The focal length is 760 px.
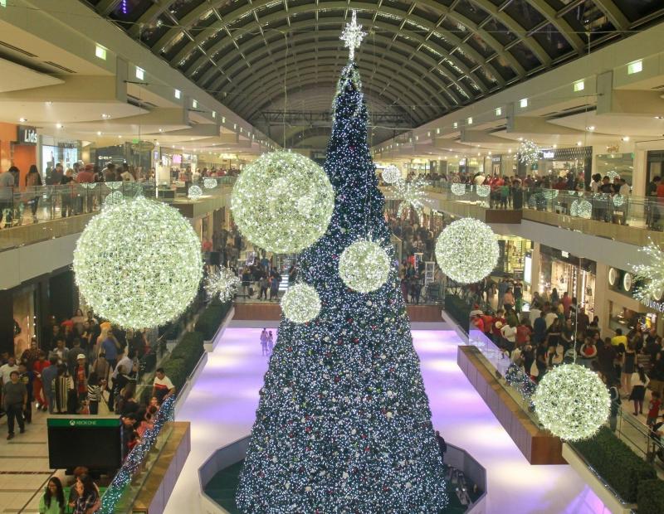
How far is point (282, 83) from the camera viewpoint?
47.7 meters

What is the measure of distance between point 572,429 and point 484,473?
421 centimetres

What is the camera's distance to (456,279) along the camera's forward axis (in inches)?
464

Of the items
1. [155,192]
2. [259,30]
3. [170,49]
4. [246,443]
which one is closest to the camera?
[246,443]

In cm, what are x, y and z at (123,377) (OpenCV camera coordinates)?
(-292, 169, 1066)

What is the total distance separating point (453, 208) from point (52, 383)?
56.5 ft

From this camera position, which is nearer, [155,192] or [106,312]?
[106,312]

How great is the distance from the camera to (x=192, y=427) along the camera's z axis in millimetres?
16031

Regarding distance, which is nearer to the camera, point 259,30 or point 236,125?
point 259,30

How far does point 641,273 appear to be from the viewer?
10.8 m

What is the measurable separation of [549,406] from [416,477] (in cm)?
207

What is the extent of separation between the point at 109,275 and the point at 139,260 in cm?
27

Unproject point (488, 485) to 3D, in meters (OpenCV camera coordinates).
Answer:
(2.64, 3.85, 12.87)

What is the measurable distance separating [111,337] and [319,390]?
5.06m

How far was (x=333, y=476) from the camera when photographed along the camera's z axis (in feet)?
30.5

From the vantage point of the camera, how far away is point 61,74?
13.1 metres

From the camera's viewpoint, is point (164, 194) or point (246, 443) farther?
point (164, 194)

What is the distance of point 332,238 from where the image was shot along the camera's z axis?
360 inches

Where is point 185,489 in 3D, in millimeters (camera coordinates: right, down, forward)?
(-2344, 3726, 12219)

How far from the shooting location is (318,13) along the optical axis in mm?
32062

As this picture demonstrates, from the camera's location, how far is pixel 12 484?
8.50 metres

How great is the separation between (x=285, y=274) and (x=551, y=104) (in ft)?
40.8

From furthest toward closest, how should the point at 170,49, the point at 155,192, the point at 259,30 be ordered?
the point at 259,30 → the point at 170,49 → the point at 155,192
